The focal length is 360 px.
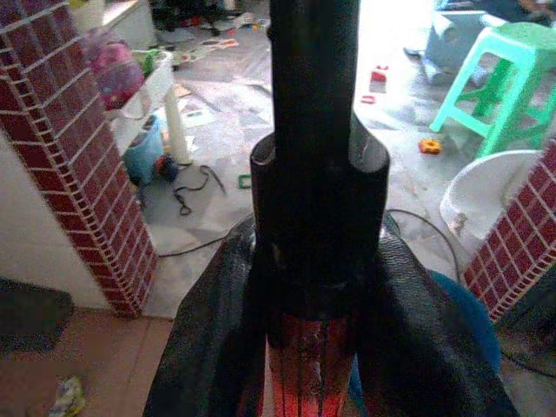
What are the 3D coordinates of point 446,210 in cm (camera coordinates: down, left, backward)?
(0.8, -45.7, -97.9)

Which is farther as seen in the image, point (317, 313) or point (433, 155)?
point (433, 155)

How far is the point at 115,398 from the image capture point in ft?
2.256

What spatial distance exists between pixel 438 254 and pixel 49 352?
927mm

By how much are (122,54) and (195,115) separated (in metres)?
0.613

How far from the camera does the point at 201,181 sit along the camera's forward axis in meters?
1.111

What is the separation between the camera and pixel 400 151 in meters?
1.210

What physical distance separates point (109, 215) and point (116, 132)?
0.621ft

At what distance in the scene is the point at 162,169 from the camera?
1.074 metres

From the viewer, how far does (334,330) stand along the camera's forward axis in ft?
0.230

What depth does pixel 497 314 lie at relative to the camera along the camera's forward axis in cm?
76.4

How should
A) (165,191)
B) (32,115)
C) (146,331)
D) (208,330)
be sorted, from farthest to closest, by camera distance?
(165,191)
(146,331)
(32,115)
(208,330)

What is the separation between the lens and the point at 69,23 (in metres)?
0.499

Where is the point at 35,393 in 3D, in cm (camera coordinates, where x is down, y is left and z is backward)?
(36.1, 47.7, -68.7)

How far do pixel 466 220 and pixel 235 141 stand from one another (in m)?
0.774

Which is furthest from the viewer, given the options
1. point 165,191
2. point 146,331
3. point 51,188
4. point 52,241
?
point 165,191

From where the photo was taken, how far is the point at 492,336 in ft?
1.831

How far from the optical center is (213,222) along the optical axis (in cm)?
99.8

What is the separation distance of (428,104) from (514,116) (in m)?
0.404

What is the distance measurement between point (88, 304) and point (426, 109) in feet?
4.344

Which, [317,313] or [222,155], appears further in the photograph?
[222,155]

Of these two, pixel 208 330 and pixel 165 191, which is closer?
pixel 208 330

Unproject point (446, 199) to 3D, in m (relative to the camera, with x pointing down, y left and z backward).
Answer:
(-0.024, -0.464, -0.989)
